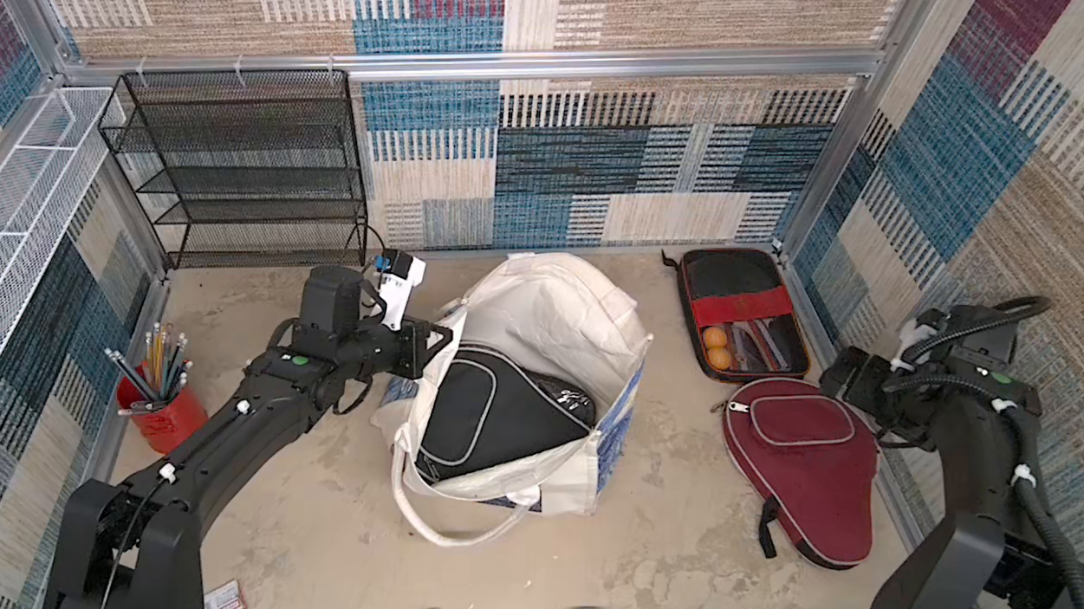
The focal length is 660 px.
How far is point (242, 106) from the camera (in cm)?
102.7
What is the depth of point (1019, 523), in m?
0.450
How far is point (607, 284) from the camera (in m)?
0.854
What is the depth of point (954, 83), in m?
0.849
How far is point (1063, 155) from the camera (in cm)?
70.1
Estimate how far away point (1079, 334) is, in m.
0.689
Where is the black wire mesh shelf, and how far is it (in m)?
(222, 170), 1.113 m
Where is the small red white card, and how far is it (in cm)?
(232, 603), 83.5 cm
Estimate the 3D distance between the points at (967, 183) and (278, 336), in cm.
86.9
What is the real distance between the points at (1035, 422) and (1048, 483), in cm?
27.7
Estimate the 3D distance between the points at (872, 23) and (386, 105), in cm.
71.4
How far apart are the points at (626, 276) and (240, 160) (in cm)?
71.1
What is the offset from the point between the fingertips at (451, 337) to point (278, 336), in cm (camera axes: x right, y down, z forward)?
-18.1, -0.6, -15.5
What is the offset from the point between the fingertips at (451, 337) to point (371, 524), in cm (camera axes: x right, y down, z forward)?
-11.0, 26.2, 6.6
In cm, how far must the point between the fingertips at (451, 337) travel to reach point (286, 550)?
36.5
